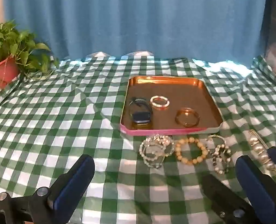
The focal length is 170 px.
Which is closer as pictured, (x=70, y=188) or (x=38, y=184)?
(x=70, y=188)

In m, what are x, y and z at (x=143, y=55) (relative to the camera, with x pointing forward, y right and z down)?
(0.764, 0.019, -0.269)

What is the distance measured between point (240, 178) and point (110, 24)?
70.2 centimetres

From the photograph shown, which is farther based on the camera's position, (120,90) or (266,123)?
(120,90)

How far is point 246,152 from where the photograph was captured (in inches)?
12.09

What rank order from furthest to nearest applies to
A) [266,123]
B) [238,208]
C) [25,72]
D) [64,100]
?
[25,72], [64,100], [266,123], [238,208]

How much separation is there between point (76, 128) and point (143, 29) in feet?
1.678

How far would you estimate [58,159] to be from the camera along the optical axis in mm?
330

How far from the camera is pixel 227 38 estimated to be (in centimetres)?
57.1

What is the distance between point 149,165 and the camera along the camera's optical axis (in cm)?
31.4

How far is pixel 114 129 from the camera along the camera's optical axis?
0.392 meters

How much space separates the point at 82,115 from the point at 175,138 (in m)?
0.253

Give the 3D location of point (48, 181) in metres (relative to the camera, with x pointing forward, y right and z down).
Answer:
(0.287, -0.189, 0.142)

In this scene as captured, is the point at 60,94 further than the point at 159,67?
No

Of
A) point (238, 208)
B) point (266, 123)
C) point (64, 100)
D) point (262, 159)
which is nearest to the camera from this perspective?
point (238, 208)

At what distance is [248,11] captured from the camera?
48.5 centimetres

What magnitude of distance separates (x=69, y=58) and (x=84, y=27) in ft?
0.517

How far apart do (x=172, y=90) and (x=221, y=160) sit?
0.940 ft

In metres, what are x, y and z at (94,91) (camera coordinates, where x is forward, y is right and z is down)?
(0.529, -0.144, -0.065)

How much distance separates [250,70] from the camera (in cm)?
63.6

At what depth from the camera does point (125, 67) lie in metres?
0.671

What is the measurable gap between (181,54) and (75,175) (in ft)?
2.208

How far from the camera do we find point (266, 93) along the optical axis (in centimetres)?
49.4
